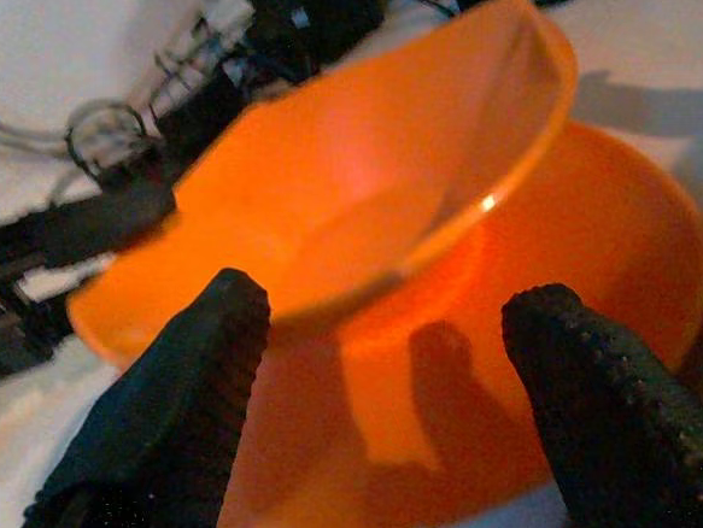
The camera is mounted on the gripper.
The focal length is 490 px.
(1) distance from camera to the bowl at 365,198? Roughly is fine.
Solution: 25 cm
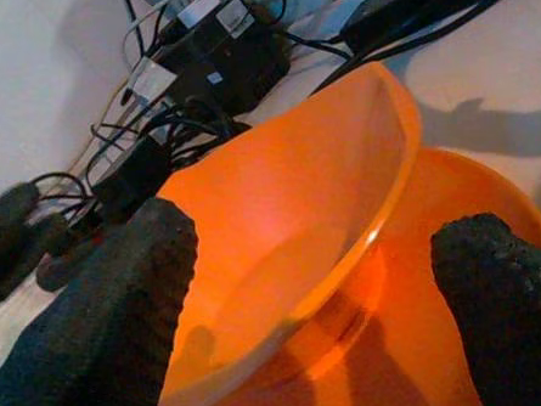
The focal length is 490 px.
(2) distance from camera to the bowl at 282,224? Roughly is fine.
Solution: 28 cm
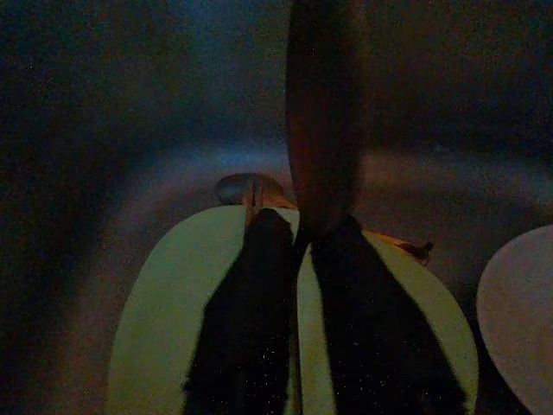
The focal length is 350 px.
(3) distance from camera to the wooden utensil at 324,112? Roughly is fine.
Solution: 6 cm
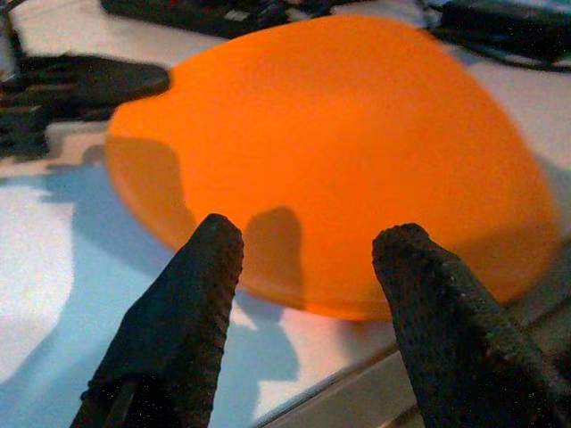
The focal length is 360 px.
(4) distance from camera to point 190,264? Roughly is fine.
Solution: 7 cm
